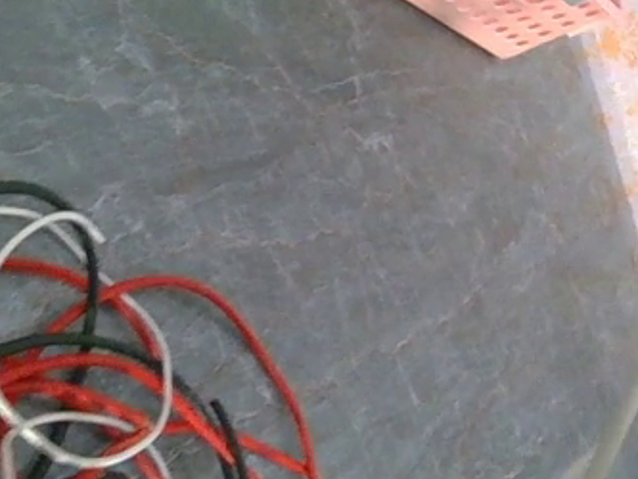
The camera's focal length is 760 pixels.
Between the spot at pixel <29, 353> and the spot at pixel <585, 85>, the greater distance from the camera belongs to the spot at pixel <585, 85>.
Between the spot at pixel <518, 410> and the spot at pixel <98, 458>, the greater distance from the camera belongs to the spot at pixel <518, 410>.
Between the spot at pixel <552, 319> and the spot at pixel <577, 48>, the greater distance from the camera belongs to the spot at pixel <577, 48>.
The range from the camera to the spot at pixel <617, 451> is 48 centimeters.
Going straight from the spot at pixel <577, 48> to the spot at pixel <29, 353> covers 64 centimeters.
